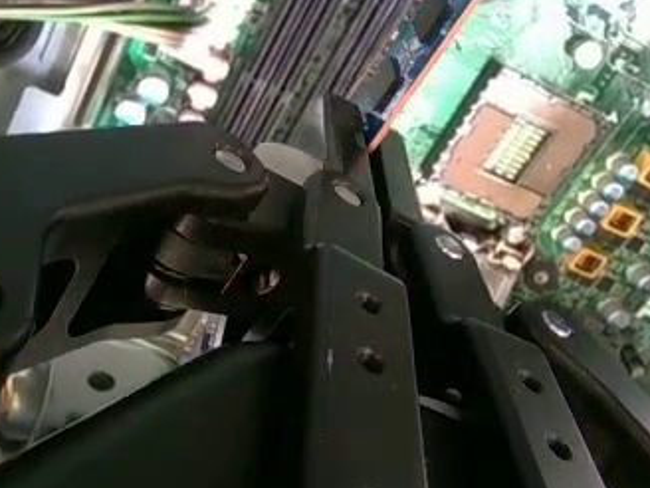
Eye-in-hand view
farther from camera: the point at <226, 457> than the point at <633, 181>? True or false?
false
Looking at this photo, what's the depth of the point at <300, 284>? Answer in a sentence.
Looking through the camera, the point at <300, 284> is about 3.8 inches away.
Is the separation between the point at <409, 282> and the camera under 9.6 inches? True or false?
true
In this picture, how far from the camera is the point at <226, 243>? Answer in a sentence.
The depth at the point at <226, 243> is 4.3 inches.
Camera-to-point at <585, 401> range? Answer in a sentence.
The point at <585, 401> has a depth from the camera of 4.2 inches.
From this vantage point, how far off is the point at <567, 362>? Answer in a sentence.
The estimated depth of the point at <567, 362> from the camera is 4.3 inches.
